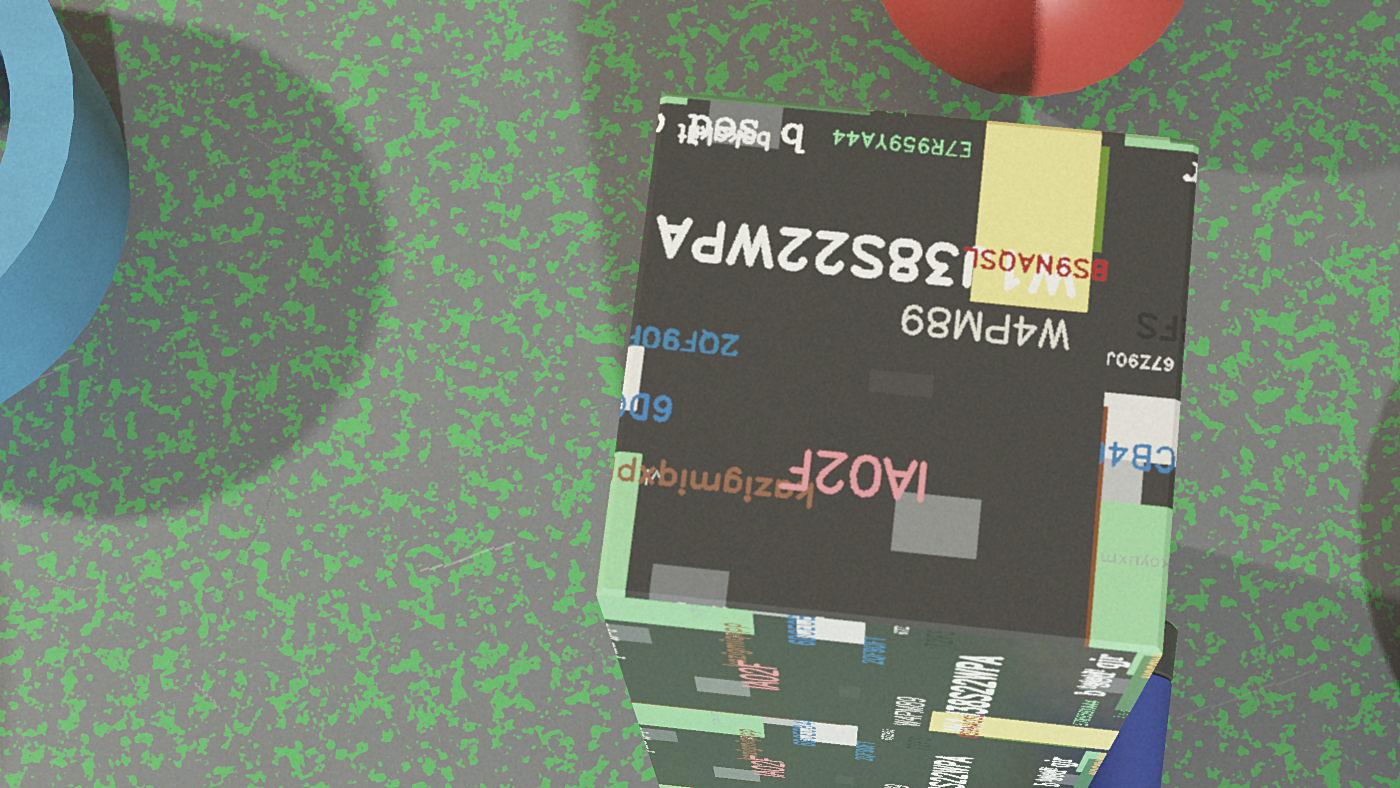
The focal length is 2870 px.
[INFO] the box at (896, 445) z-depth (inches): 14.6
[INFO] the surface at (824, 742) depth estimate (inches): 17.8
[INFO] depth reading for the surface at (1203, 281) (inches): 23.2
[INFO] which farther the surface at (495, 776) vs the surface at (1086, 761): surface at (495, 776)
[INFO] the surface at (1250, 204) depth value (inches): 23.4
